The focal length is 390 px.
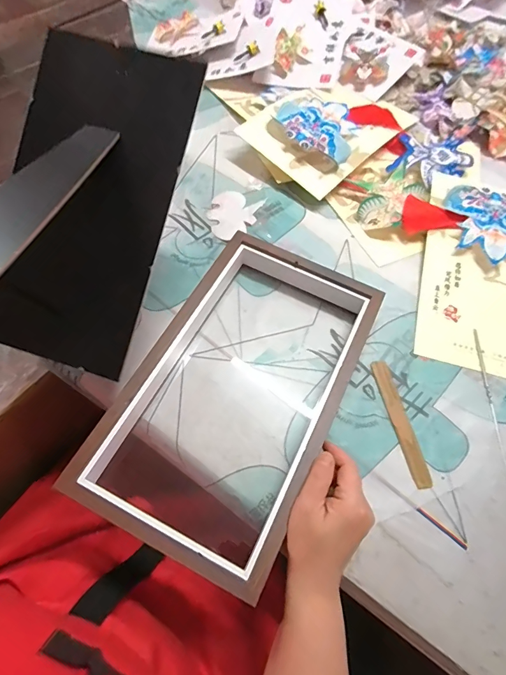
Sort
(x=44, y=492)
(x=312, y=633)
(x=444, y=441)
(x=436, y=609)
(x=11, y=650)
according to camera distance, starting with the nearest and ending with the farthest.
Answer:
(x=11, y=650), (x=312, y=633), (x=436, y=609), (x=444, y=441), (x=44, y=492)

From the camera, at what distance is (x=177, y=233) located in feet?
1.818

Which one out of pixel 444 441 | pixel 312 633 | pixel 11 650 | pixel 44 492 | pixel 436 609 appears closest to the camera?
pixel 11 650

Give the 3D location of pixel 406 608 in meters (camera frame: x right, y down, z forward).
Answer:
(0.142, 0.250, 0.355)

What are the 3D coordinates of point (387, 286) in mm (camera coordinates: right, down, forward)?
(183, -69, 526)

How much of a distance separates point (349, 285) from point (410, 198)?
21.9 cm

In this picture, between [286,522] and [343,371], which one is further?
[343,371]

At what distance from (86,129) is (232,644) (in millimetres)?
549

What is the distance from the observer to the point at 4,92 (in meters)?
0.463

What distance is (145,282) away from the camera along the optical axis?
387 millimetres

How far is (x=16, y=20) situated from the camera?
1.397 feet

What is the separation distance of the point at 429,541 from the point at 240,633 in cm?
23.1

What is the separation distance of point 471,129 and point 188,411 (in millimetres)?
701

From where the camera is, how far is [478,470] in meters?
0.415

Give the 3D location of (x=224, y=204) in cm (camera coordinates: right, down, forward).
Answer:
(-4.3, -20.0, 58.7)

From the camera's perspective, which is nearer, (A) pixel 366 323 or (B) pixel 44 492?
(A) pixel 366 323

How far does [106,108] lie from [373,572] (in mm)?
513

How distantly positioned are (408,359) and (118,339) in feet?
1.110

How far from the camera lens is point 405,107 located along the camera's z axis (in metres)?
0.737

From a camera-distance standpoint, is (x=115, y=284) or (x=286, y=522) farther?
(x=115, y=284)

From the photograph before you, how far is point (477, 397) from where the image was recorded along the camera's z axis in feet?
1.503

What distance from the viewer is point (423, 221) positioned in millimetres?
566

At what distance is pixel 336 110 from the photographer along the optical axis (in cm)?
61.6
